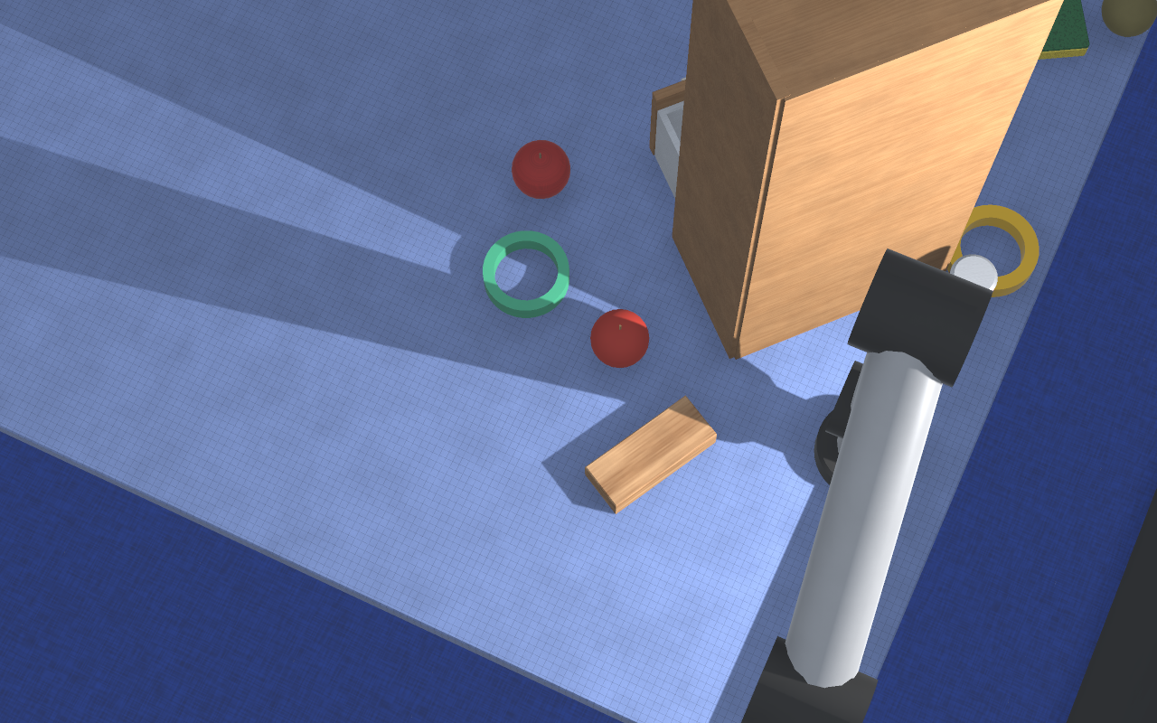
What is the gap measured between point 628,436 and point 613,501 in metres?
0.079

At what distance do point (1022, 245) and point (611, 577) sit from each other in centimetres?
63.0

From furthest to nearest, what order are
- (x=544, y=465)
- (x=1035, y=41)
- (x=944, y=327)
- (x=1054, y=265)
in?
(x=1054, y=265) > (x=544, y=465) > (x=1035, y=41) > (x=944, y=327)

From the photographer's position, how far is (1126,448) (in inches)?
125.12

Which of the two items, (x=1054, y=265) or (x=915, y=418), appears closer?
(x=915, y=418)

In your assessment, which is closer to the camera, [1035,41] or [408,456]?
[1035,41]

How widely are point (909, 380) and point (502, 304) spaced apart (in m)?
0.830

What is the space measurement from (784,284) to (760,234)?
177 millimetres

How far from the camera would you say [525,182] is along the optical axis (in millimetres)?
2333

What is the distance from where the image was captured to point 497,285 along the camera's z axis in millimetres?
2317

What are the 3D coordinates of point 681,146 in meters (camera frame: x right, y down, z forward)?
(0.111, -0.231, 2.123)

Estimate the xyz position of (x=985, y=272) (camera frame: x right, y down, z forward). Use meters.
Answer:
(0.453, -0.099, 2.198)

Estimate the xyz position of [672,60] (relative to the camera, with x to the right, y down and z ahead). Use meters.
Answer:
(0.116, -0.373, 2.443)

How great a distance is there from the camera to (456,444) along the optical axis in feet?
7.466

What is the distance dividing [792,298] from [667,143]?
0.815 ft

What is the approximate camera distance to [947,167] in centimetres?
200.6

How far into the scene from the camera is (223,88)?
2.435 metres

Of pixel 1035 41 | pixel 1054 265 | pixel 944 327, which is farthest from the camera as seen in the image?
pixel 1054 265

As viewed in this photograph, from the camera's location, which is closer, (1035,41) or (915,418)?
(915,418)

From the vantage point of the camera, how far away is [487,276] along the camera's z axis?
7.612 ft

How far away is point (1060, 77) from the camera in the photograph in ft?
7.971

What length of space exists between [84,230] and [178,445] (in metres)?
0.301

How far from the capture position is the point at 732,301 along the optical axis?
2172 mm
